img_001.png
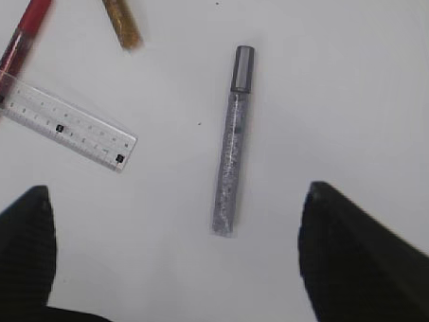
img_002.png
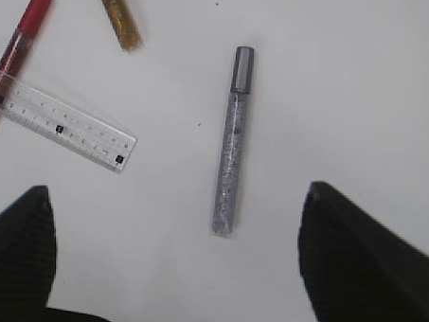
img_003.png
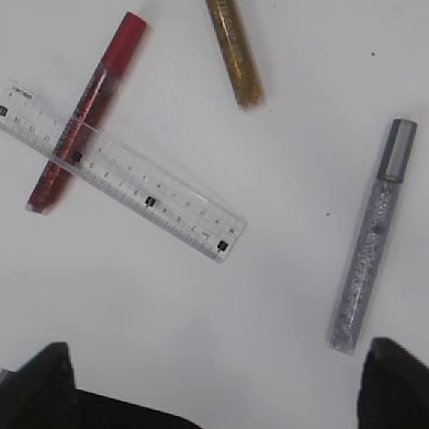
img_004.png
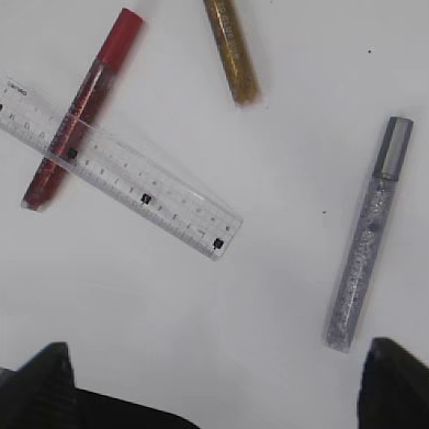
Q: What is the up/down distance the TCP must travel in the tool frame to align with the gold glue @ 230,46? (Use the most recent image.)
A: up by 4.9 centimeters
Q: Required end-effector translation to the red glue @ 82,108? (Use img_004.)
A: left by 7.1 centimeters; up by 1.5 centimeters; forward by 21.7 centimeters
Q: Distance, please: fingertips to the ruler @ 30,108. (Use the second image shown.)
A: 25.0 centimeters
